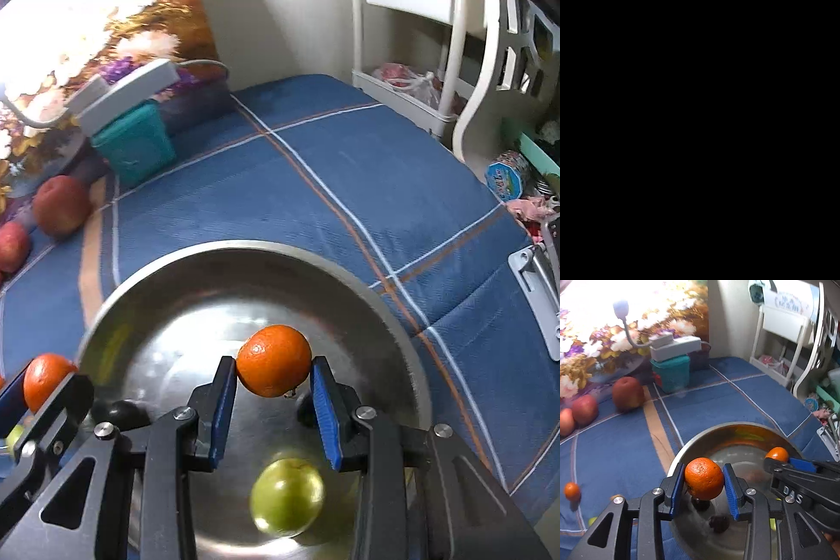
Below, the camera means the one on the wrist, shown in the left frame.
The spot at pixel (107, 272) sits 20.7 centimeters from the camera.
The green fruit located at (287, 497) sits 9.9 centimeters from the camera.
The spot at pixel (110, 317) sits 16.2 centimeters from the camera.
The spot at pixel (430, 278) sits 18.3 centimeters from the camera.
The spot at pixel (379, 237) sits 20.2 centimeters from the camera.
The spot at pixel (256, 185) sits 24.1 centimeters from the camera.
